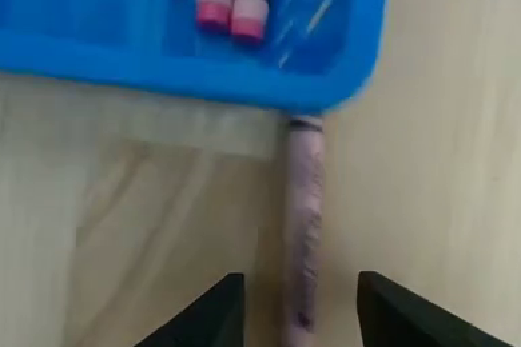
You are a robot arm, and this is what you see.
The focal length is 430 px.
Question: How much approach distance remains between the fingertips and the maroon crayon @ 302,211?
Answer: 0.8 centimeters

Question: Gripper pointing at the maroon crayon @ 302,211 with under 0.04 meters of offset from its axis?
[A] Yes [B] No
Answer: [A] Yes

